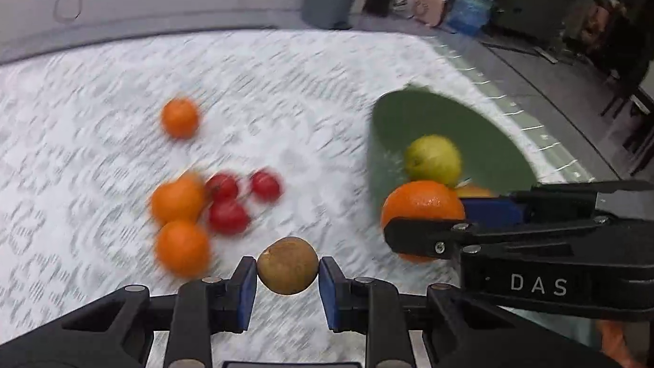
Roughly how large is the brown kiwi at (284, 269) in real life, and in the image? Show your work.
Real size: about 2.6 cm
Edges: (267, 287), (310, 244)
Size in the image = sqrt((310 - 267)^2 + (287 - 244)^2) = 61 px
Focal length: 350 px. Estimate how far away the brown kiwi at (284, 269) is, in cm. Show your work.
Distance from the camera = focal length * real size / size in the image = 350 * 2.6 / 61 = 14.9 cm
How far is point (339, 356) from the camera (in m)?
0.239
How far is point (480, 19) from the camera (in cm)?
209.7
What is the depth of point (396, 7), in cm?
200.8
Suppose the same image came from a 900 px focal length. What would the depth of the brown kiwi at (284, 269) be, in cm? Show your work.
Distance from the camera = focal length * real size / size in the image = 900 * 2.6 / 61 = 38.4 cm
